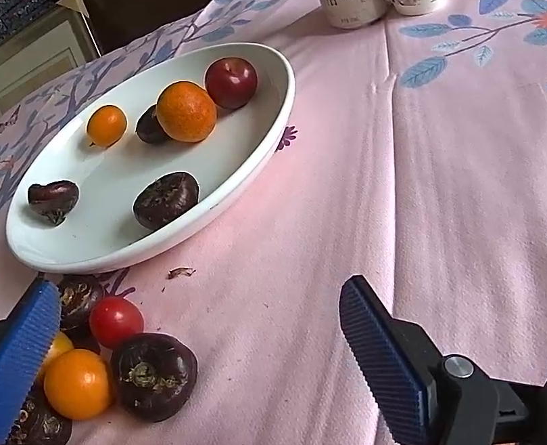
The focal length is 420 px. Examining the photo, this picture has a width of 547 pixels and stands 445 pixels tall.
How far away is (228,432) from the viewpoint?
16.3 cm

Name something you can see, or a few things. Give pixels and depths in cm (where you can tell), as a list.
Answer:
- cherry tomato (116, 321): 19.8 cm
- white plate (253, 157): 22.3 cm
- dark water chestnut (153, 377)

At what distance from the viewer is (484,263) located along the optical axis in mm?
165

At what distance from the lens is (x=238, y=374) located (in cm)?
18.1

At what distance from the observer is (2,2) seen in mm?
1107

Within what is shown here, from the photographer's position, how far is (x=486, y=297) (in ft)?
0.512

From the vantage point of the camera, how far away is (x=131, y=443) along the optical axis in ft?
0.557

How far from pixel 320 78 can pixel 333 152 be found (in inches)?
3.72

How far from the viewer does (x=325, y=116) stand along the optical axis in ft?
0.927

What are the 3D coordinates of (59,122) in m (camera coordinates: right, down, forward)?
(-0.281, -0.128, 0.486)

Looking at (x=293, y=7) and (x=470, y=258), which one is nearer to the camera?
(x=470, y=258)

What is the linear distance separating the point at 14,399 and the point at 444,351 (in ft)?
0.478

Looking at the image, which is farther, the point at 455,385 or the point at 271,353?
the point at 271,353

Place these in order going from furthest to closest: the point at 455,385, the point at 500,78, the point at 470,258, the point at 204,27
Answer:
the point at 204,27
the point at 500,78
the point at 470,258
the point at 455,385

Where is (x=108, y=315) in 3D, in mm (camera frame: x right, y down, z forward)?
(-82, 49, 197)

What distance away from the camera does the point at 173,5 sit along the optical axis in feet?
3.511

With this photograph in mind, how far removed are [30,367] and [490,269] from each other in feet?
0.560

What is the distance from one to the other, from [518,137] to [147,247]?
206mm
